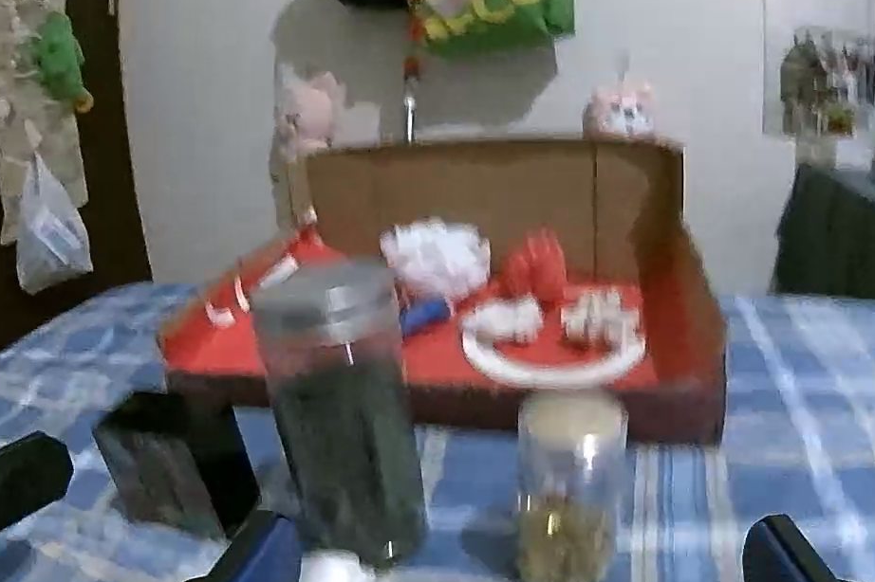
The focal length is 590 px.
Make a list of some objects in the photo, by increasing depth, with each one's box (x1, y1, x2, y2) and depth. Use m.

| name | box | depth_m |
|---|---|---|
| clear jar with lid | [251, 260, 427, 569] | 0.194 |
| black box | [94, 391, 260, 539] | 0.232 |
| white crumpled object | [561, 289, 640, 347] | 0.411 |
| white ring | [462, 331, 646, 389] | 0.420 |
| white crumpled object | [461, 296, 543, 344] | 0.433 |
| red toy | [500, 229, 567, 309] | 0.472 |
| white crumpled object | [380, 219, 491, 302] | 0.476 |
| open red cardboard box | [159, 138, 726, 444] | 0.516 |
| white plastic bag | [15, 155, 93, 294] | 1.036 |

